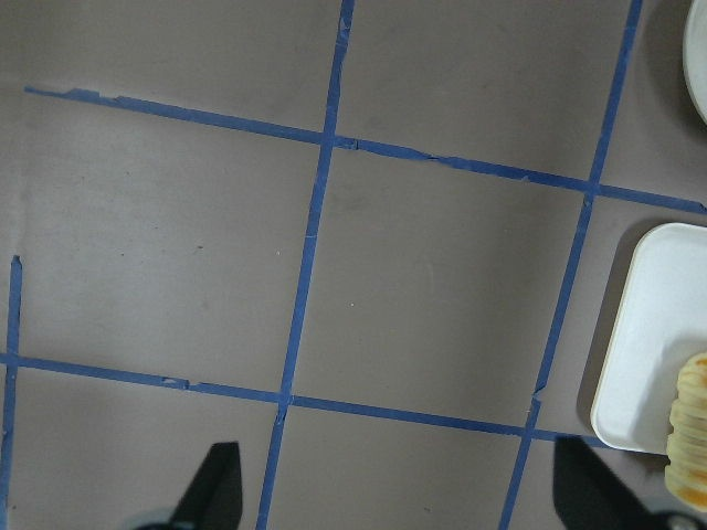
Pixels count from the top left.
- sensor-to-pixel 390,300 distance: 46.2 cm
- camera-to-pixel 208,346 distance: 46.1 cm
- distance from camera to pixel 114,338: 45.4 cm
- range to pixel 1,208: 42.6 cm
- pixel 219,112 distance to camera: 42.2 cm
